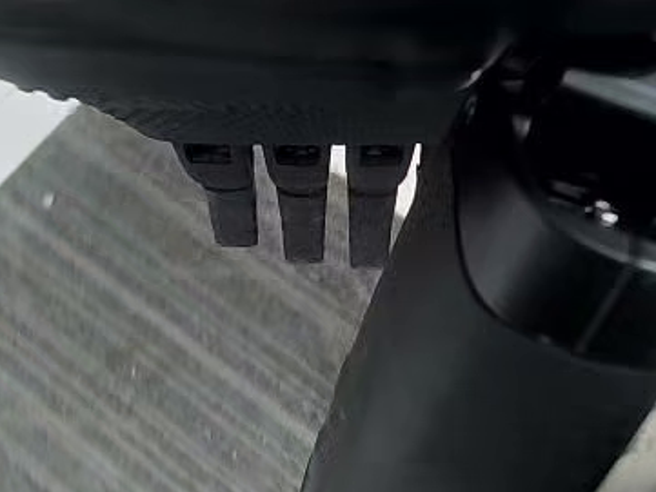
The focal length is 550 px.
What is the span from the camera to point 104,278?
61.3cm

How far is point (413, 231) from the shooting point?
7.6 centimetres

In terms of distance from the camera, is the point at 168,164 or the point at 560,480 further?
the point at 168,164

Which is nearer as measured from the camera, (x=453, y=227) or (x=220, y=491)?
(x=453, y=227)

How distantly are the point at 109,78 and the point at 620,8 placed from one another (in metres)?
0.056

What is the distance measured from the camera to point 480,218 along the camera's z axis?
0.064 m

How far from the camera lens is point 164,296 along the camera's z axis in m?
0.606

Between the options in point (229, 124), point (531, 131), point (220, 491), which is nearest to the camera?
point (531, 131)

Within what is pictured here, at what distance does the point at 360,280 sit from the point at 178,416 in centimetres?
22.7

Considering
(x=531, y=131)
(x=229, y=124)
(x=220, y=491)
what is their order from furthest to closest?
(x=220, y=491)
(x=229, y=124)
(x=531, y=131)

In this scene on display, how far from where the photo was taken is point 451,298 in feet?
0.224

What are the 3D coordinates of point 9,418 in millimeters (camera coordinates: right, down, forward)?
(-309, 167, 571)

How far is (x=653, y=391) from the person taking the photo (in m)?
0.064

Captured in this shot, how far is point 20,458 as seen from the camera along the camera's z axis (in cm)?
56.1

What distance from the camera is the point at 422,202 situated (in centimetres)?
7.5

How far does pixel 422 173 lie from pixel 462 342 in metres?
0.025

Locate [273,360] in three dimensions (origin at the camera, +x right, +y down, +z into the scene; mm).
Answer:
(-56, 119, 587)

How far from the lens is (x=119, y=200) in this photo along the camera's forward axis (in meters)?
0.634

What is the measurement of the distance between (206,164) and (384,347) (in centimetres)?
6.1

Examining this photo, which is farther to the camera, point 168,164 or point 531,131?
point 168,164

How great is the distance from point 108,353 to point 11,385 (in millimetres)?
94

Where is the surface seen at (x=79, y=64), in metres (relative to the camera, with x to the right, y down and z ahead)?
(-0.027, -0.020, 0.063)

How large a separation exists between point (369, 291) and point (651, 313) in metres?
0.541
